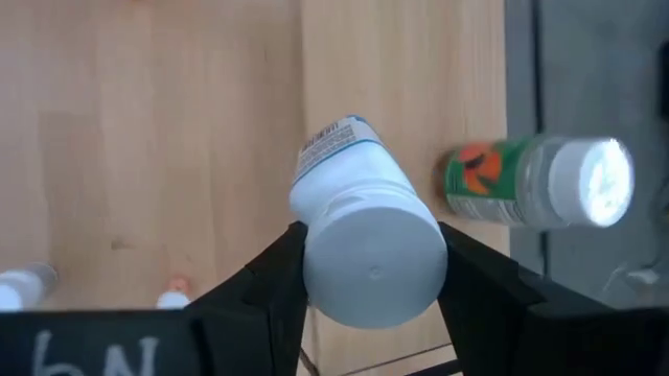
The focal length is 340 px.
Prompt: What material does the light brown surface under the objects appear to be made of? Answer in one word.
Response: Wood

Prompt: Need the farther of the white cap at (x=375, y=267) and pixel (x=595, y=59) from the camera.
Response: pixel (x=595, y=59)

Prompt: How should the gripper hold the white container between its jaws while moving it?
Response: Keep a gentle but firm grip on its sides so that it neither slips nor gets crushed.

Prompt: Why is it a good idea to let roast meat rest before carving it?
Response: Resting helps the meat hold on to its juices, so it stays moister when sliced.

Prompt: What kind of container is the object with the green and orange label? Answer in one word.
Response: Bottle

